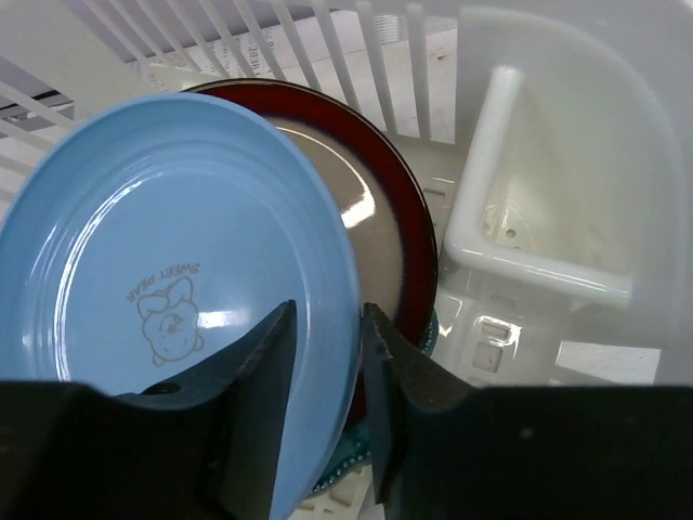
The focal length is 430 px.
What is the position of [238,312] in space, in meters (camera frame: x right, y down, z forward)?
(-0.044, 0.019, 0.173)

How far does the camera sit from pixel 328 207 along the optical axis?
0.510 feet

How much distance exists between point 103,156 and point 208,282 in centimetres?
7.2

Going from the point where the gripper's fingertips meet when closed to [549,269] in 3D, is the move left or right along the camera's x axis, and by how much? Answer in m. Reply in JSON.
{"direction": "right", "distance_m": 0.088}

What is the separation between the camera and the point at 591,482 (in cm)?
3.0

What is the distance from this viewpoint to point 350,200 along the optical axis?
0.750ft

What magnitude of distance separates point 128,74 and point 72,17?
0.159 feet

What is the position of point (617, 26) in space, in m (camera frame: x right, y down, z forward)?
(0.089, -0.079, 0.138)

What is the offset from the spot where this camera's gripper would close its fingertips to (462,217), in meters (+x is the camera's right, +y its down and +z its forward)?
(0.056, -0.038, 0.032)

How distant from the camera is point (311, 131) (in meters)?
0.232

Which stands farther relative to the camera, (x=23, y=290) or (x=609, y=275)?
(x=23, y=290)

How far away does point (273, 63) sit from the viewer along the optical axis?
0.241 metres

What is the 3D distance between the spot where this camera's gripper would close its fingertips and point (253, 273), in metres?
0.043

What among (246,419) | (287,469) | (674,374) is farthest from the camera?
(287,469)

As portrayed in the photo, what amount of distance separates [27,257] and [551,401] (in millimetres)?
222

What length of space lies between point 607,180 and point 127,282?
20.6cm

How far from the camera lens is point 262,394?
0.088m

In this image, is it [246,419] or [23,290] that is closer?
[246,419]

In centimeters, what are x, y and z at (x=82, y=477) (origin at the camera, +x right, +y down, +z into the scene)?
(-2.2, 1.7, 3.5)

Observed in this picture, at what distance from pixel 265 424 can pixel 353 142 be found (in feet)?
0.557

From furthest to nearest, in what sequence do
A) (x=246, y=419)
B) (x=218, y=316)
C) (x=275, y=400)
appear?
(x=218, y=316)
(x=275, y=400)
(x=246, y=419)

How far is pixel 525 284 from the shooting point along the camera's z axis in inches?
6.99

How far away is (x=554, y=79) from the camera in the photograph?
0.561 feet

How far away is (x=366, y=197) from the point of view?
227 millimetres

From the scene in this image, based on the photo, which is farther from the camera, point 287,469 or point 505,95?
point 505,95

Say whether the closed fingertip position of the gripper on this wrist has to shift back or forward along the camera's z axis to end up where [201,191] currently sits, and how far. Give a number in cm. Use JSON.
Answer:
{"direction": "forward", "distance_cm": 3.4}
